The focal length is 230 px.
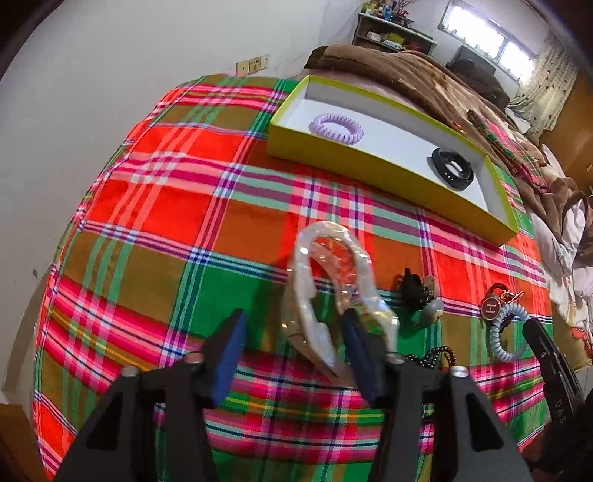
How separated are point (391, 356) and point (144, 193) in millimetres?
193

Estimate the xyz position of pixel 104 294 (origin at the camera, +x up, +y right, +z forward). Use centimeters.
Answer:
(-2.7, -12.9, 11.5)

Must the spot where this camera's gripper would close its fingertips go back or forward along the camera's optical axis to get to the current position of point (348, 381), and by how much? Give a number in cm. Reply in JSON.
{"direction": "back", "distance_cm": 2.7}

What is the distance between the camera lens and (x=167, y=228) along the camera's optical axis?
141mm

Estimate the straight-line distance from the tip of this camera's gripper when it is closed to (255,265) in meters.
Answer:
0.038

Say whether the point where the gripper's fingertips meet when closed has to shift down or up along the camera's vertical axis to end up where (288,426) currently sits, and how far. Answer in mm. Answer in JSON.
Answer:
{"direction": "down", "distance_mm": 61}

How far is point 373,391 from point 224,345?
6.1 cm

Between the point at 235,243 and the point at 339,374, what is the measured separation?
101 mm

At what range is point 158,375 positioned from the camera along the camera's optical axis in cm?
6.6

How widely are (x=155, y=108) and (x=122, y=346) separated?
0.285 metres

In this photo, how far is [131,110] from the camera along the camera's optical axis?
525 millimetres

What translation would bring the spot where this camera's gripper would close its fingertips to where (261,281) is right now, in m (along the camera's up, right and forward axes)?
(0.019, -0.019, 0.007)

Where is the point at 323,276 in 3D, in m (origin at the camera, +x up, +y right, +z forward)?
(-0.013, 0.019, 0.142)

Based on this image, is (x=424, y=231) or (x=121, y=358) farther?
(x=424, y=231)

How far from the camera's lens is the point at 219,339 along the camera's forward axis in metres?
0.092

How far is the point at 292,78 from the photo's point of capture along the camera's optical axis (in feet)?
3.901

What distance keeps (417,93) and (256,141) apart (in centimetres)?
39.3

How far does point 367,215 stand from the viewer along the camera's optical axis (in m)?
0.170

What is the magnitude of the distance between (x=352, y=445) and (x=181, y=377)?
0.108 meters

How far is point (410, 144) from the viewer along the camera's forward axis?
0.231 m

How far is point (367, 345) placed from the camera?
8.3cm

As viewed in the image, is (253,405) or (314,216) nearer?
(253,405)

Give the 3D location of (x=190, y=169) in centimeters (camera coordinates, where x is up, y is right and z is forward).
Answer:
(7.1, -8.5, 16.5)

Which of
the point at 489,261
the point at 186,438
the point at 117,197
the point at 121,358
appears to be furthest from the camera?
the point at 489,261

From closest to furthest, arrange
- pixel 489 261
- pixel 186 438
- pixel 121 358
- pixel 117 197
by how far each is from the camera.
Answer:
pixel 186 438 → pixel 121 358 → pixel 117 197 → pixel 489 261

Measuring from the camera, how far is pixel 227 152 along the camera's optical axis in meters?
0.182

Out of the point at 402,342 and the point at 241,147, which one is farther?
the point at 241,147
